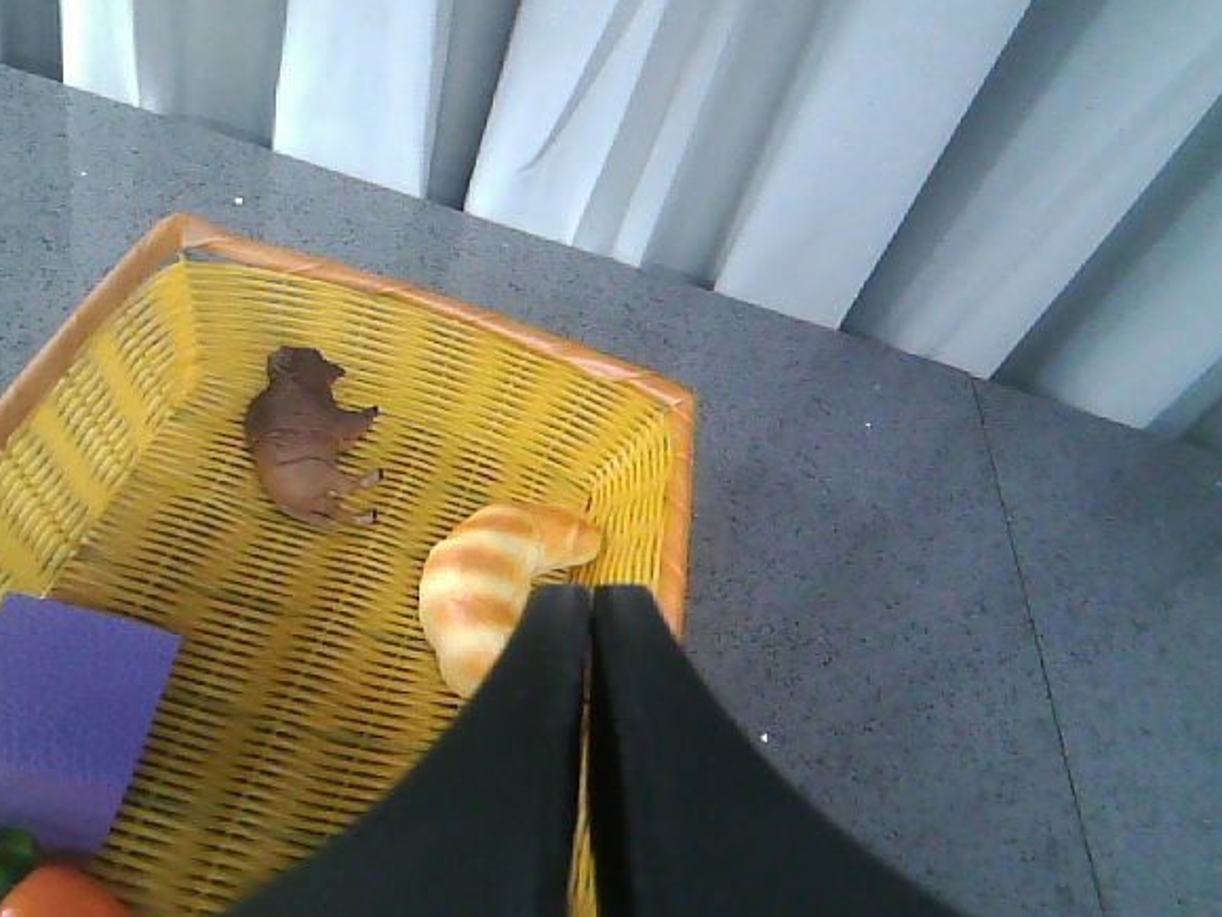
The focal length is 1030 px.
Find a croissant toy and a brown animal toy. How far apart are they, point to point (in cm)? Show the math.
Croissant toy: at (485, 580), depth ≈ 45.6 cm
Brown animal toy: at (312, 454), depth ≈ 48.8 cm
Offset across the image ≈ 10.0 cm
Depth offset = 48.8 − 45.6 = 3.2 cm
Total distance = √(offset across the image² + depth offset²) = √(10.0² + 3.2²) = 10.5 cm
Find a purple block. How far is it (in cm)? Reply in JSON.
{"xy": [51, 715], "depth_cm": 34.0}
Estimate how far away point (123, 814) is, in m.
0.386
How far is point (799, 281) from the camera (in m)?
0.721
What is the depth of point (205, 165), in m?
0.664
